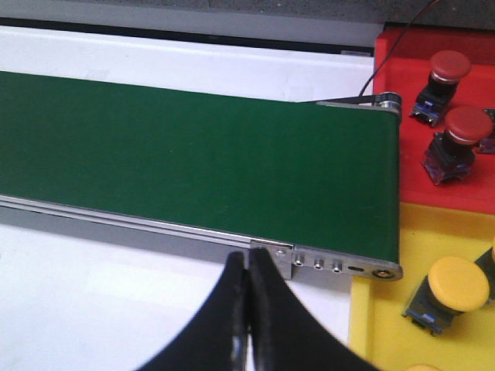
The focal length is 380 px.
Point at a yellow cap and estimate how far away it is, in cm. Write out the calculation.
Pixel: (458, 282)
Endpoints: (458, 257), (458, 310)
Apparent size = 310 - 257 = 53 px
True size: about 3.6 cm
Depth = focal length * true size / apparent size = 380 * 3.6 / 53 = 25.8 cm
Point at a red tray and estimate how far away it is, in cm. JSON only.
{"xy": [404, 73], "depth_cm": 48.1}
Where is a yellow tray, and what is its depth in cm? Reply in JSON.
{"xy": [384, 336], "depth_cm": 31.2}
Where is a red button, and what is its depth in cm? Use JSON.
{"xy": [451, 65], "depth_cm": 37.3}
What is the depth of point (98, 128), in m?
0.371
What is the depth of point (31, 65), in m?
0.546
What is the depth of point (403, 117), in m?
0.441
